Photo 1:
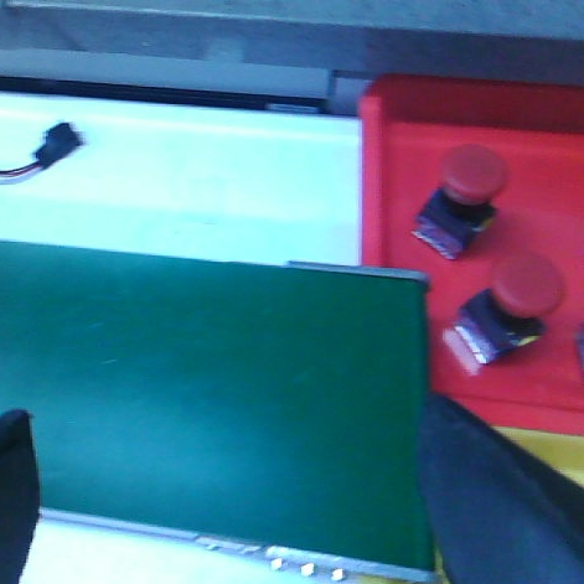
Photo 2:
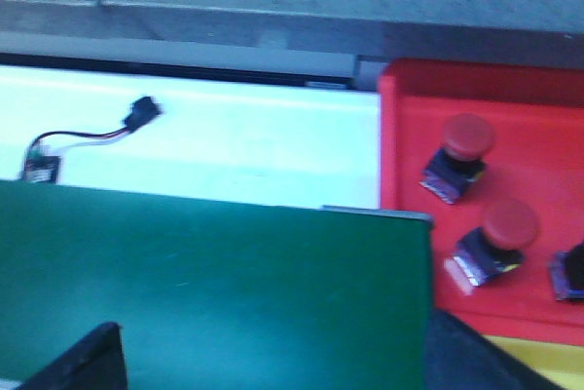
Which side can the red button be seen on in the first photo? right
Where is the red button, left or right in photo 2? right
